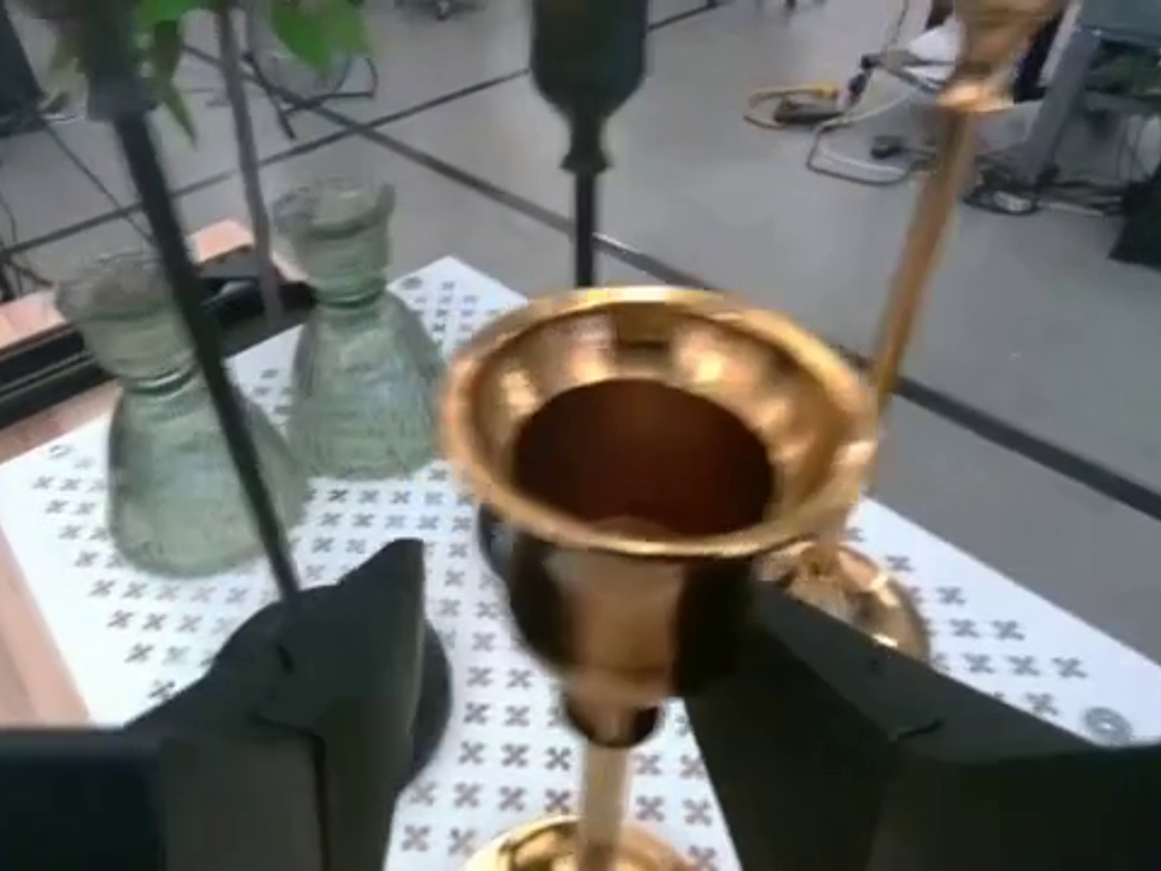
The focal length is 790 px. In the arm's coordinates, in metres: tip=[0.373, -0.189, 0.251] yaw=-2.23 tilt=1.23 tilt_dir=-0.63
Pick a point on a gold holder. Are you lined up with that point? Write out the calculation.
Gold holder: pixel (642, 485)
Spot straight below the gripper: (550, 575)
Gap right in the image: about 0.010 m
Gap up in the image: about -0.005 m (measured parallel to the ground, though from here the point appears above the landing spot)
Image right, in the arm's axes = (cos(yaw), sin(yaw)) = (cos(-2.23), sin(-2.23)) = (-0.612, -0.790)
Image up, in the arm's axes = (-sin(yaw), cos(yaw)) = (0.790, -0.612)
Move = gap right * image right + gap up * image up = 0.010 * (-0.612, -0.790) + (-0.005) * (0.790, -0.612) = (-0.010, -0.005) m
New position = tip + move = (0.373, -0.189) + (-0.010, -0.005) = (0.363, -0.194) m
Distance to move = sqrt((-0.010)^2 + (-0.005)^2) = 0.011 m
Lined up (within 0.02 m)? 0.011 < 0.02, so yes
